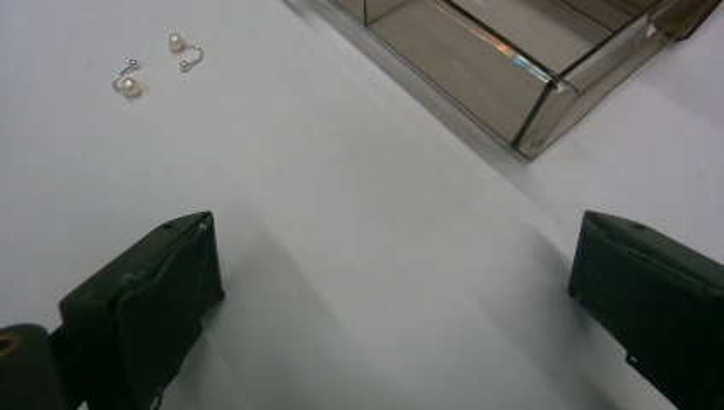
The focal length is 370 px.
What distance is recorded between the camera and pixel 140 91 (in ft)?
0.424

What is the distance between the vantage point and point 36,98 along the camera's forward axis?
12.9 centimetres

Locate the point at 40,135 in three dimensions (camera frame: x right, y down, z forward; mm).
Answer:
(-106, -23, 121)

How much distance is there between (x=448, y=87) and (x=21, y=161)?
140 mm

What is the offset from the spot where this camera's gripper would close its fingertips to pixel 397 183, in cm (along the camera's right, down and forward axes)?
(0.2, -1.5, 0.1)

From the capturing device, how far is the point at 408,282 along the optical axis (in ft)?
0.328

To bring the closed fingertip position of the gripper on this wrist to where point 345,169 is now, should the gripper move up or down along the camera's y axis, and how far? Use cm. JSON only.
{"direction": "up", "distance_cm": 1.9}

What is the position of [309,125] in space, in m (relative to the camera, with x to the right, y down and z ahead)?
(-0.017, -0.027, 0.122)

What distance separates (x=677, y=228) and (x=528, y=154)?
0.046 m

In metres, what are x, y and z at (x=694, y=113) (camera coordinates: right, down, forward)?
(0.113, -0.031, 0.124)

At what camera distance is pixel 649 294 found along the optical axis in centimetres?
6.6

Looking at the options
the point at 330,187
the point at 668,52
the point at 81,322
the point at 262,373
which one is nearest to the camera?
the point at 81,322

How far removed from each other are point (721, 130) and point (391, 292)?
12.3 centimetres

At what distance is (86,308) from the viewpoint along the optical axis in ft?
0.172

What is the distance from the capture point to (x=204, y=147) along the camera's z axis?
119 millimetres

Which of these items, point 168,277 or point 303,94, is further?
point 303,94

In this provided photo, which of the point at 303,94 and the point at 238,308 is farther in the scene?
the point at 303,94

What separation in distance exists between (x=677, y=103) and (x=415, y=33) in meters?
0.093

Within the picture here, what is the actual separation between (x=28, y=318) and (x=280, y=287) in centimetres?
6.7

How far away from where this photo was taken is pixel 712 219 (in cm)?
10.8

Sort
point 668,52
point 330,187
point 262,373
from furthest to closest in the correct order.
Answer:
point 668,52 → point 330,187 → point 262,373

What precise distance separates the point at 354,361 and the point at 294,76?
96 millimetres

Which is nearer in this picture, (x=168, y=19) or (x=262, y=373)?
(x=262, y=373)

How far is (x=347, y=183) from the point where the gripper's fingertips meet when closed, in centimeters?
2.0

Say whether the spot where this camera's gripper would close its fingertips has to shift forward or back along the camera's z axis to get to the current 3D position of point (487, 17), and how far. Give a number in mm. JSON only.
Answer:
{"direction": "forward", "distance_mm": 31}

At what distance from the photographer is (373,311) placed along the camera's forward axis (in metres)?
0.097

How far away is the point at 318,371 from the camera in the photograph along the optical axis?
3.56 inches
